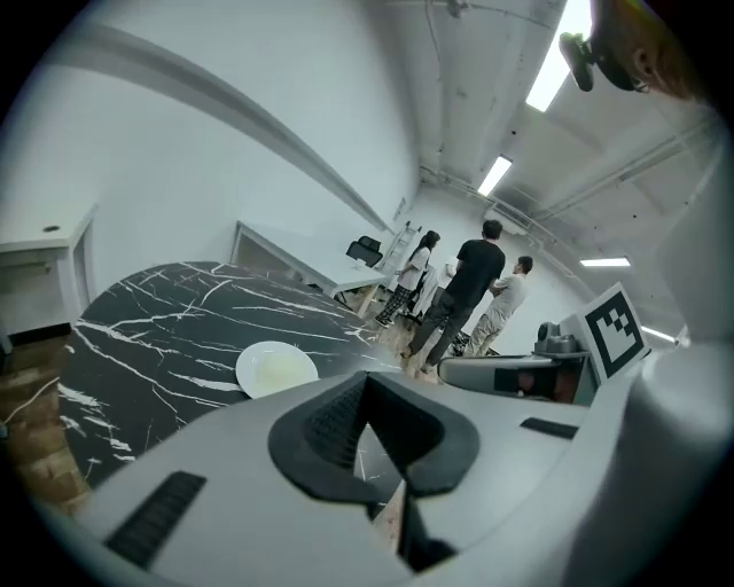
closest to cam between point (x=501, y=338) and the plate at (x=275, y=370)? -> The plate at (x=275, y=370).
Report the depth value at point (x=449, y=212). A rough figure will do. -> 404 centimeters.
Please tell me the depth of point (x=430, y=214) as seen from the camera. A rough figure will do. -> 419 centimeters.
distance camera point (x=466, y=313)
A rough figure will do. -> 173 centimeters.
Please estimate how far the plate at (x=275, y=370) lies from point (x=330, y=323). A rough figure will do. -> 27 centimeters.
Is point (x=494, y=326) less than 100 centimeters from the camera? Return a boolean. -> False
